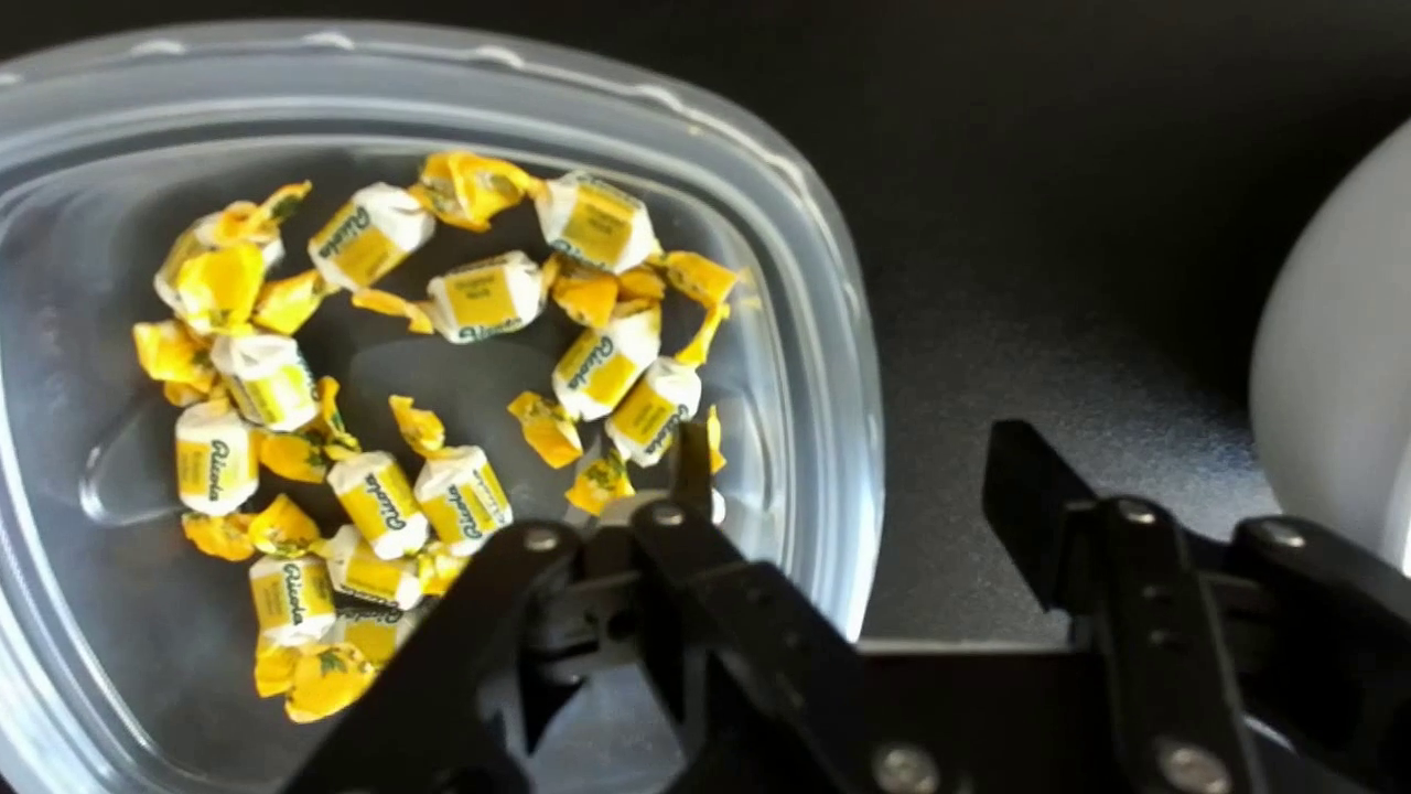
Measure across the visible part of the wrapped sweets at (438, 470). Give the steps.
True size ≈ 1.6 cm
Edges: (415, 483), (480, 450)
Size in the image = √((480 − 415)² + (483 − 450)²) = 73 px
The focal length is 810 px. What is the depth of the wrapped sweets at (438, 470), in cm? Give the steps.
Distance from the camera = focal length × true size / size in the image = 810 × 1.6 / 73 = 17.8 cm
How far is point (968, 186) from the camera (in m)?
0.180
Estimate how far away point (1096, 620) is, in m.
0.103
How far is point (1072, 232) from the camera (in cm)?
18.5
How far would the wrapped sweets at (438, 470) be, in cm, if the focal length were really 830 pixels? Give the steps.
Distance from the camera = focal length × true size / size in the image = 830 × 1.6 / 73 = 18.2 cm
